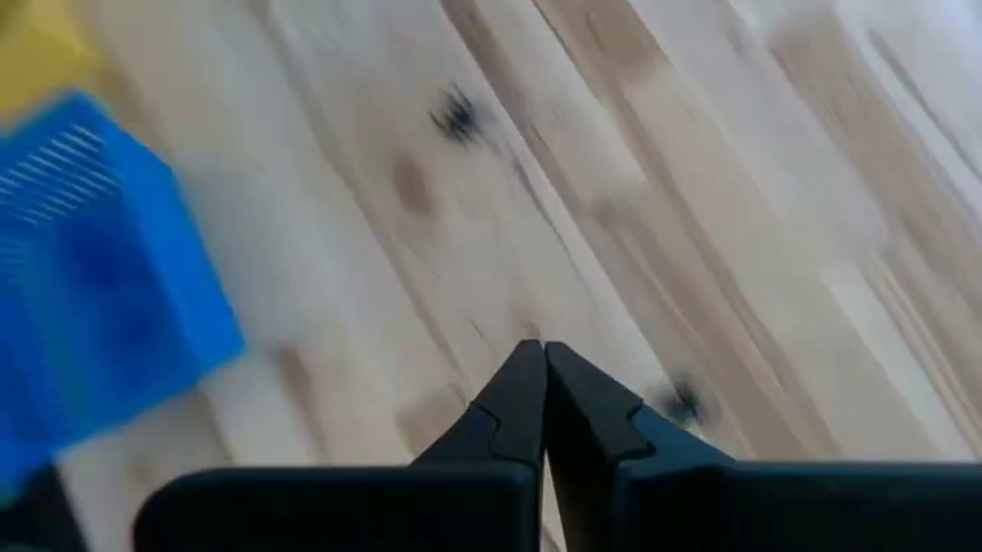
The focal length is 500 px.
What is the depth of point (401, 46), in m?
0.284
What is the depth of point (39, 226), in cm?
28.5
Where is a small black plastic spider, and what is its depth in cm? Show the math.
Location: (458, 123)
Endpoints: (444, 134), (473, 104)
Span in the image = sqrt((473 - 444)^2 + (134 - 104)^2) = 42 px
Actual span ≈ 2.3 cm
Distance = focal length * actual span / span in the image = 500 * 2.3 / 42 = 27.4 cm
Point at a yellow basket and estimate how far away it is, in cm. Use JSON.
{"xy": [49, 59], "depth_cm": 27.5}
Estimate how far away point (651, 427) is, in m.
0.067
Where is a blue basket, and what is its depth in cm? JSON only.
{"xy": [117, 321], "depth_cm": 28.2}
